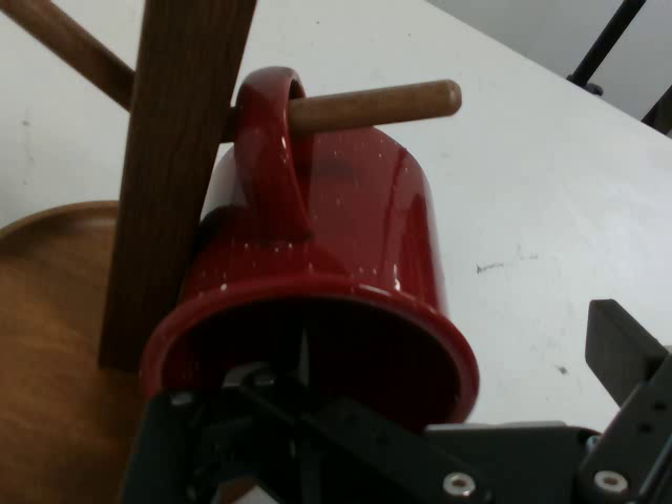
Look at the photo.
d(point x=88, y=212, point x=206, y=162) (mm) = 138
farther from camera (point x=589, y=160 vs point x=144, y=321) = point x=589, y=160
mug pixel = x=336, y=285
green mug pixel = Can't see any green mug.
